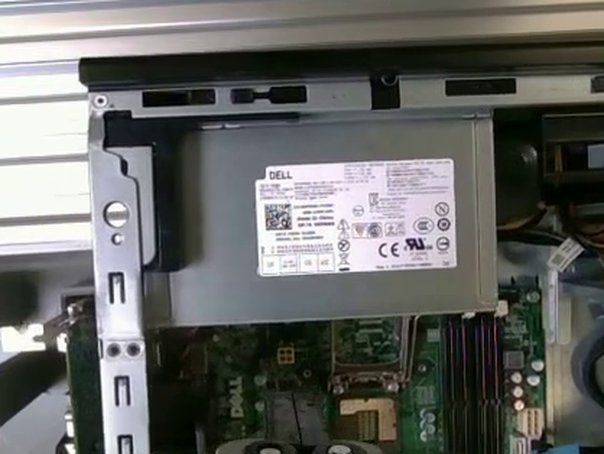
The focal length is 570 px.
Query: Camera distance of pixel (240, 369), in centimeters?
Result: It's 36.2 cm away.
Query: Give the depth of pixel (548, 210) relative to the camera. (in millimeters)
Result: I'd estimate 363 mm.
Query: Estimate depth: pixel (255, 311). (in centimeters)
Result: About 22.2 cm.
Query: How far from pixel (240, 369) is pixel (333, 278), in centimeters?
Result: That's roughly 16.3 cm.
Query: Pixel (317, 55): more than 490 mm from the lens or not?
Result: no
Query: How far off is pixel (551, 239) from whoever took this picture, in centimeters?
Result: Close to 37.7 cm.
